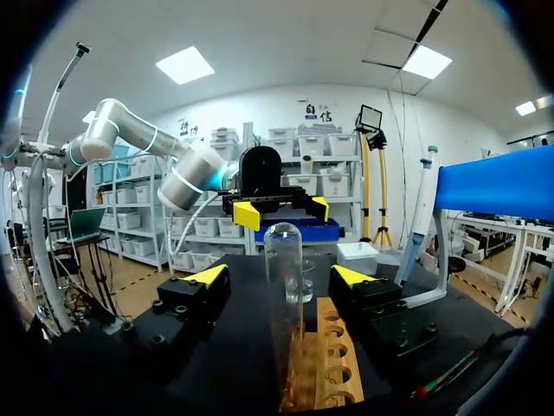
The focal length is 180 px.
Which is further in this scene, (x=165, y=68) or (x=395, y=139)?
(x=395, y=139)

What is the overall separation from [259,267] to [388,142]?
8.109 feet

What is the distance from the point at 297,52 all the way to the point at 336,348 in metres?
2.39

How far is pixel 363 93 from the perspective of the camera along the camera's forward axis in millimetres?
2170

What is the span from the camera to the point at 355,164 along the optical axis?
202.7 centimetres

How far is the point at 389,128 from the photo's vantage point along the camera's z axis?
2.14 m

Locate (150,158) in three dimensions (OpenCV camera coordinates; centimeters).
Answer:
(-183.1, -63.0, 203.4)

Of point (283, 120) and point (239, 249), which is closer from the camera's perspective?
point (239, 249)

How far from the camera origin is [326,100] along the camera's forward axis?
224.3cm

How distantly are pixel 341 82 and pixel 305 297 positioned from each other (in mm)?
2804

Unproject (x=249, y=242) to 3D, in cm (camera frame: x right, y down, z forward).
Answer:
(-32.7, 41.4, 188.8)

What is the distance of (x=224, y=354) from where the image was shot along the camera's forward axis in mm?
189

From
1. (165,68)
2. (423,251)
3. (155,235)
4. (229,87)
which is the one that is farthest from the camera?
(229,87)

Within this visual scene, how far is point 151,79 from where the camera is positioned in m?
1.60

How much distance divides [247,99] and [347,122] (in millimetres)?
1496

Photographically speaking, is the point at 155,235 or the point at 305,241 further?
the point at 155,235

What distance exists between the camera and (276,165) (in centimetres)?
29.9

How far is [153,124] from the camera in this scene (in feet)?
8.58

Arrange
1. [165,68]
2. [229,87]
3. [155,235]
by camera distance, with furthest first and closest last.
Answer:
1. [229,87]
2. [155,235]
3. [165,68]

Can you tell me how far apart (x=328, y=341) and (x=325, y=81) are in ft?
9.39

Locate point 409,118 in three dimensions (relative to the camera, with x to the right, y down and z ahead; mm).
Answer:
(2014, -1319, 2092)

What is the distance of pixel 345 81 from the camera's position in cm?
212.9

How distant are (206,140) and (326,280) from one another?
2627 mm
